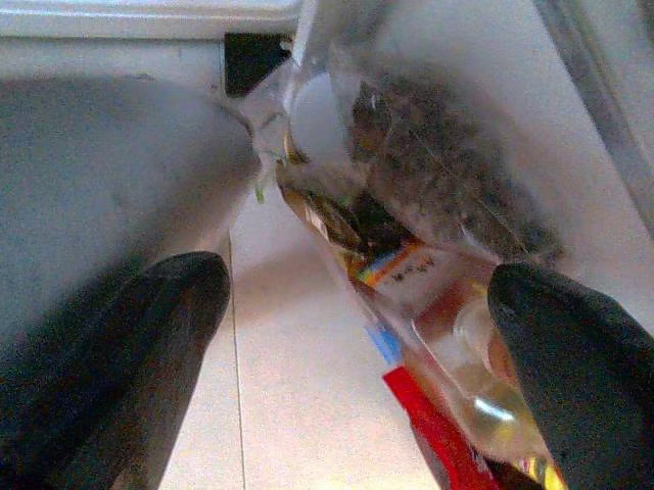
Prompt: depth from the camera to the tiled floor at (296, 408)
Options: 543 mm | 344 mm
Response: 543 mm

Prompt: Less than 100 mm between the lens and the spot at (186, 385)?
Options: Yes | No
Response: Yes

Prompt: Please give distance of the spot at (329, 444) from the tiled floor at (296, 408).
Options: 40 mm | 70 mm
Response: 70 mm

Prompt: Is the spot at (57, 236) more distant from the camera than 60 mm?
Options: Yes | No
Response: Yes

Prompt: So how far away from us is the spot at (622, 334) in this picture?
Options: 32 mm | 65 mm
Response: 65 mm

